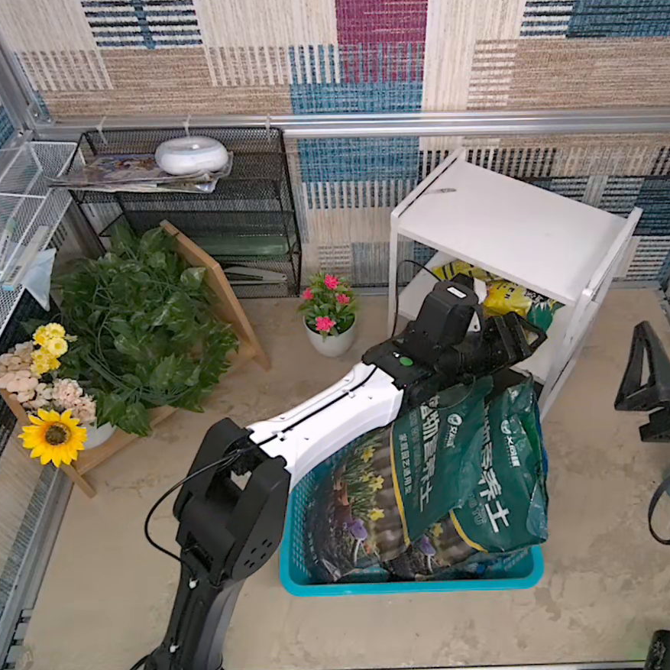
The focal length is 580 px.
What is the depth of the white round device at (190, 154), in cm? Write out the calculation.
Opposite edges: (153, 154), (228, 154)
Actual span ≈ 11.5 cm
Span in pixels = 228 - 153 = 75 px
Distance = focal length * actual span / span in pixels = 580 * 11.5 / 75 = 88.9 cm
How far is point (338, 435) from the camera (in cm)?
58.8
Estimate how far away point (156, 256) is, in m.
0.898
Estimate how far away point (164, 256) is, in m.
0.900
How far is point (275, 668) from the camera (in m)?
0.786
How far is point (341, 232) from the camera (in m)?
1.160
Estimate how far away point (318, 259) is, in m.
1.205
